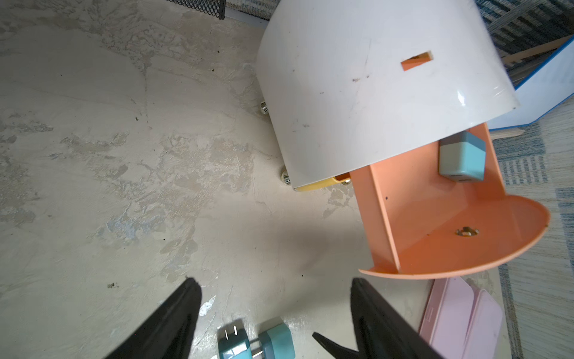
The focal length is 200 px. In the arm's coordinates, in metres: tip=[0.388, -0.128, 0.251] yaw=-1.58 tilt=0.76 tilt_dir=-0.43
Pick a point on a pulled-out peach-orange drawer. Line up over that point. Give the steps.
Pulled-out peach-orange drawer: at (415, 207)
Where the gripper would land: (222, 241)
Gap right in the image ~ 0.179 m
Gap up in the image ~ 0.043 m
Image right, in the arm's axes = (cos(yaw), sin(yaw)) = (cos(-1.58), sin(-1.58)) = (-0.009, -1.000)
Image up, in the arm's axes = (-sin(yaw), cos(yaw)) = (1.000, -0.009)
Move = gap right * image right + gap up * image up = 0.179 * (-0.009, -1.000) + 0.043 * (1.000, -0.009) = (0.041, -0.179) m
Target = tip + move = (0.388, -0.128) + (0.041, -0.179) = (0.429, -0.307) m
Length of the move = sqrt(0.041**2 + (-0.179)**2) = 0.184 m
Lined up to begin with (within 0.02 m)? 0.184 >= 0.02, so no
